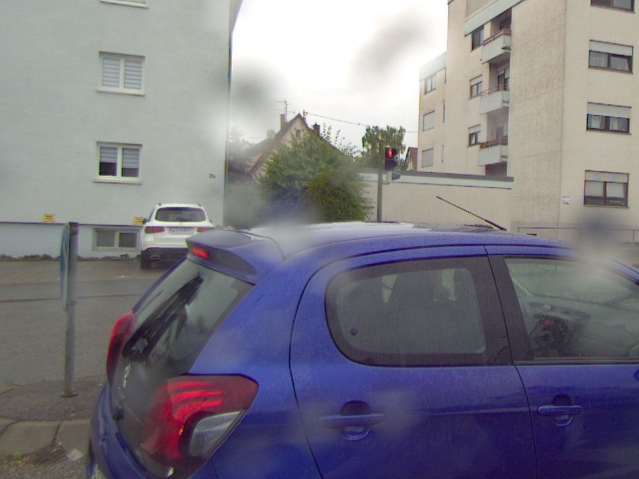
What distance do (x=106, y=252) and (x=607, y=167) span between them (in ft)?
70.8

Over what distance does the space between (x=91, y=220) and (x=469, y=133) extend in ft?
78.3

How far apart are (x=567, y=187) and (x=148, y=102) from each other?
1817 centimetres

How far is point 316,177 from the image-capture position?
671 inches

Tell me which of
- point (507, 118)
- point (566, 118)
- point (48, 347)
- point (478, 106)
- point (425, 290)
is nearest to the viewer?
point (425, 290)

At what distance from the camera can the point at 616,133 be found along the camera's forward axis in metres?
28.6

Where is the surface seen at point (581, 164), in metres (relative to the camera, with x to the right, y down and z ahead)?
(11.97, -3.27, 28.27)

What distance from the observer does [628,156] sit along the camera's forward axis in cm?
2875

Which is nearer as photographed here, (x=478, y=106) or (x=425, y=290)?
(x=425, y=290)

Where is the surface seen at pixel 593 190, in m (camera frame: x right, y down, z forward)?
(12.68, -2.17, 28.61)

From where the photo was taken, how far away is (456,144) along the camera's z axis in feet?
127

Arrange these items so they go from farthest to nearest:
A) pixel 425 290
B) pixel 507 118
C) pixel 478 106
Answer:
1. pixel 478 106
2. pixel 507 118
3. pixel 425 290

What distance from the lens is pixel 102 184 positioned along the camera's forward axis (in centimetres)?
2055

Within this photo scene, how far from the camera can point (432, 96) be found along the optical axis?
4787 cm

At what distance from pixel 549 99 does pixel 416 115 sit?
23.0 m

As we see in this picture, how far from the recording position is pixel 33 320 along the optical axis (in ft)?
66.4

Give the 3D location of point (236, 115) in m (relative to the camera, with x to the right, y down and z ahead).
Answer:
(-7.82, -11.69, 64.51)

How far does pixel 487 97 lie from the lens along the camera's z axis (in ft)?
111

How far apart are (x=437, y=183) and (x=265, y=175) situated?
17.5ft

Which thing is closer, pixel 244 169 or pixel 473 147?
pixel 473 147

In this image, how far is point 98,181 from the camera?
20530mm

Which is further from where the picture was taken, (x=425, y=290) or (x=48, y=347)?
(x=48, y=347)

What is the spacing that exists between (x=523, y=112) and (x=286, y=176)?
17481 mm
